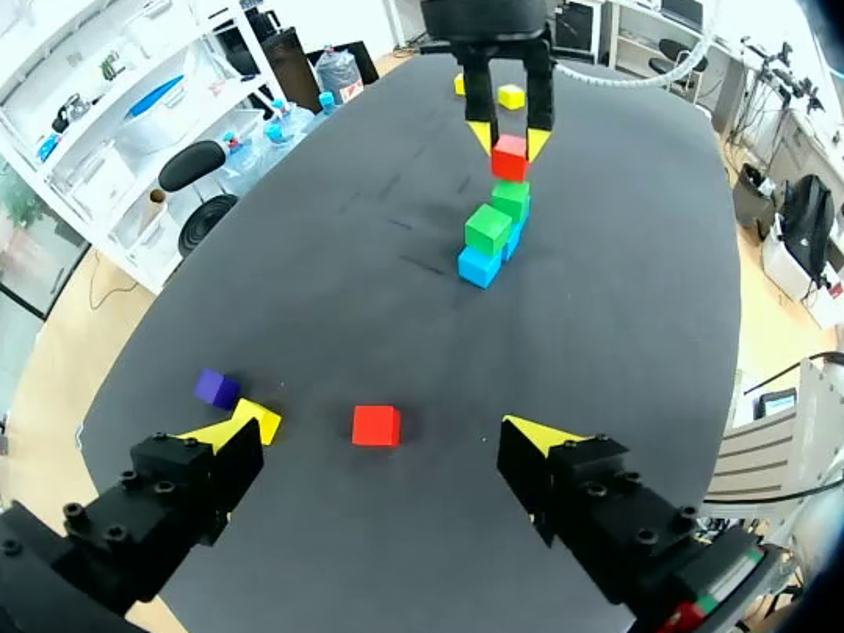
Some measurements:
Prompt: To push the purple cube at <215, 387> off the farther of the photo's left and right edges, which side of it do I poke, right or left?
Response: left

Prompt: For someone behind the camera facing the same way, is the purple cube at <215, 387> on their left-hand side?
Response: yes

